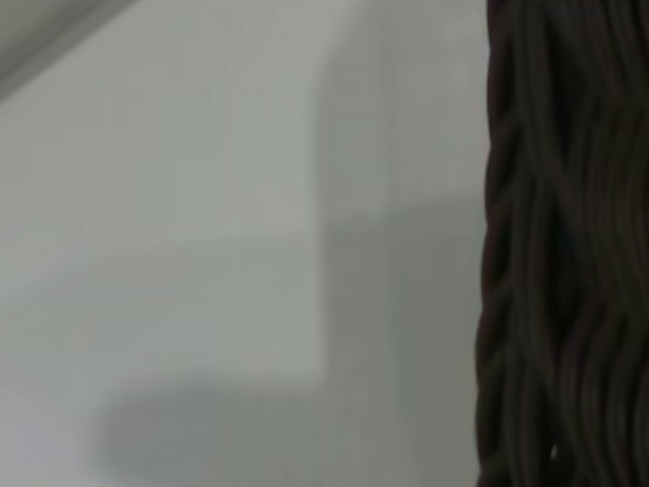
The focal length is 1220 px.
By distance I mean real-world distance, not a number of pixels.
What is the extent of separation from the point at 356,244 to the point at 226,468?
7.4 cm

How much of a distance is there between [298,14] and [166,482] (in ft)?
0.47

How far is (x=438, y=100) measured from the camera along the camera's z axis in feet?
1.20

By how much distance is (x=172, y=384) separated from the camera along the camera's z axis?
0.34 meters

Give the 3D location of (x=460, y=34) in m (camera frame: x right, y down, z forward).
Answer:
(0.039, -0.061, 0.370)

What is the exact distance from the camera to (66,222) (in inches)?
14.14

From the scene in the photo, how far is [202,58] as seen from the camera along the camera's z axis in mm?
371

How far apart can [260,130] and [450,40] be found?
6.1cm

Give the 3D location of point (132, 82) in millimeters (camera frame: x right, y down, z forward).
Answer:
(-58, -48, 370)

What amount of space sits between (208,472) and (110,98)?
11.7 centimetres

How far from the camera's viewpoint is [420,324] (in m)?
0.35

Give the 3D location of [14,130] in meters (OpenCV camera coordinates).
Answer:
(-0.094, -0.034, 0.369)

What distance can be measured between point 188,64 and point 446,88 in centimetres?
7.7

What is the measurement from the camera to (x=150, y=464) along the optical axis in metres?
0.34

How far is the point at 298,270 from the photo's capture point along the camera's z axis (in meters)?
0.35

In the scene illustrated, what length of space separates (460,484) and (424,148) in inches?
3.83

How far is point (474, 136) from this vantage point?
0.36 m

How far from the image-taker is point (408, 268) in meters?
0.35
